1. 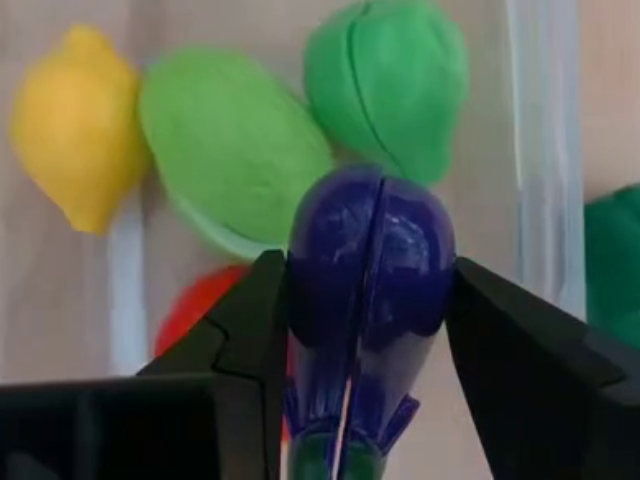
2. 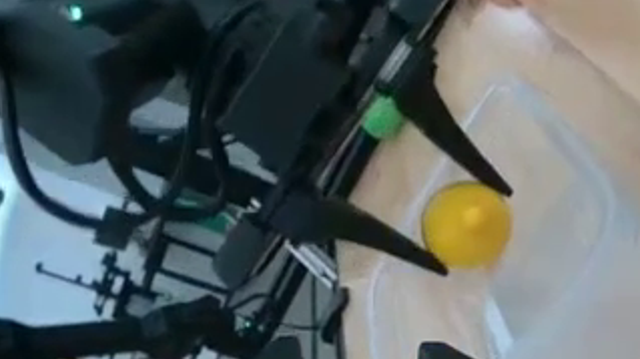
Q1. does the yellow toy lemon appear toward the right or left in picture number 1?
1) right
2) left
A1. 2

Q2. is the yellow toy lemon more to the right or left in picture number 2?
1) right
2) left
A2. 1

